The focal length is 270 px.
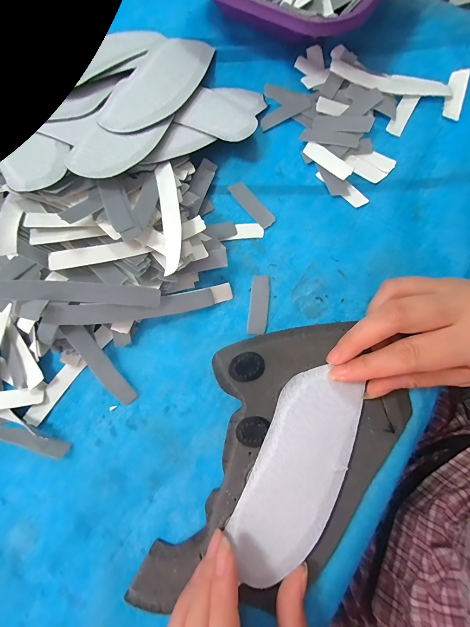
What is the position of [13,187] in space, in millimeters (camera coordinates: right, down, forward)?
(-142, -81, 174)

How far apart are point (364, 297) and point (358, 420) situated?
8.7 centimetres

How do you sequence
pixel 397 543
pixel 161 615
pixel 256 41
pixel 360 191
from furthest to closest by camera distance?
pixel 397 543 > pixel 256 41 > pixel 360 191 > pixel 161 615

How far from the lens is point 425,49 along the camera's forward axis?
242 millimetres

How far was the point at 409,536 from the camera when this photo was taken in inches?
10.58

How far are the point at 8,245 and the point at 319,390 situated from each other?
21.5 centimetres

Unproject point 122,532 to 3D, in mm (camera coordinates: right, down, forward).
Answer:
(-74, 143, 179)

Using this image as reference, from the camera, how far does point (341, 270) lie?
205 mm

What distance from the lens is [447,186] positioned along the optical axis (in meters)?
0.218

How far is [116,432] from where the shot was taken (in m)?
0.191

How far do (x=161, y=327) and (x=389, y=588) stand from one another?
0.332 meters

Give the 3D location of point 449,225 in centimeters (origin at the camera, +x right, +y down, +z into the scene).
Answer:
(16.7, -6.8, 21.2)

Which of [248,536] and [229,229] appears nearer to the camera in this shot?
[248,536]

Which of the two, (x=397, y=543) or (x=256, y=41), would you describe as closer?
(x=256, y=41)

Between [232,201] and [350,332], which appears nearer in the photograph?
[350,332]

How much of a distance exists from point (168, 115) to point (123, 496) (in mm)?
277

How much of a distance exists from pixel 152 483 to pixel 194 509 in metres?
0.033

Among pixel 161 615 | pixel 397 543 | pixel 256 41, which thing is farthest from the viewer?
pixel 397 543

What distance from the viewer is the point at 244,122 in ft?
0.720

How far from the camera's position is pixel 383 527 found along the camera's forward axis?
0.294 meters

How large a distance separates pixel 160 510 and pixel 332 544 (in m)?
0.112

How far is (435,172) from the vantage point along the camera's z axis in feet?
0.725

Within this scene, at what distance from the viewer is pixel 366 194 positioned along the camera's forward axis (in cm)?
22.0
